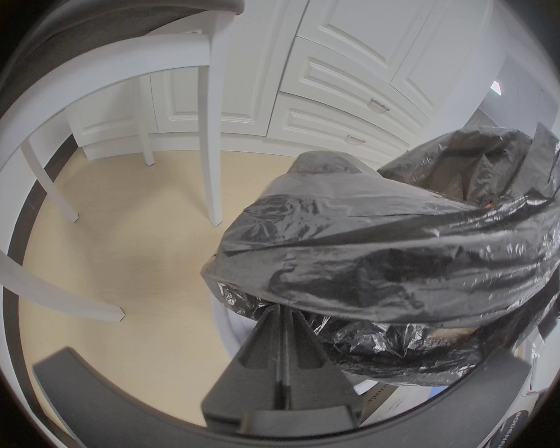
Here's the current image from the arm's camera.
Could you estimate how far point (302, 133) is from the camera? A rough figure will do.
~569 millimetres
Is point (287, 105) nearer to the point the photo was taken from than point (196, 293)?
No
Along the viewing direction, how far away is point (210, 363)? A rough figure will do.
~227 millimetres
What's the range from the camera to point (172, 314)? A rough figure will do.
~256 millimetres
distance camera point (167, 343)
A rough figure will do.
~222 millimetres
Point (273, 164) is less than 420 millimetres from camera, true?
No
